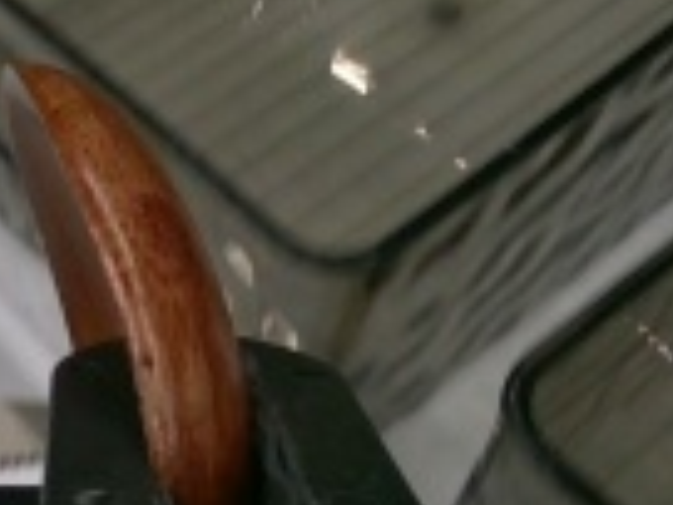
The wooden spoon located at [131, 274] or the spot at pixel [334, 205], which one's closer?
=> The wooden spoon located at [131, 274].
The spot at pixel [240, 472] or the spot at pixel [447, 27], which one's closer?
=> The spot at pixel [240, 472].
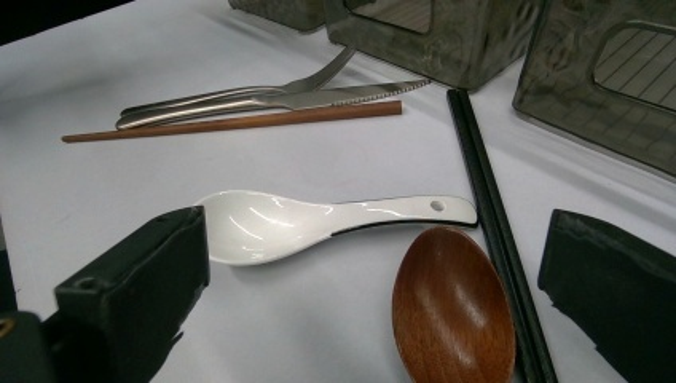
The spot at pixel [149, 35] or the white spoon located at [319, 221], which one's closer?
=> The white spoon located at [319, 221].
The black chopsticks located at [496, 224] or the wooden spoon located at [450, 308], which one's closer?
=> The wooden spoon.
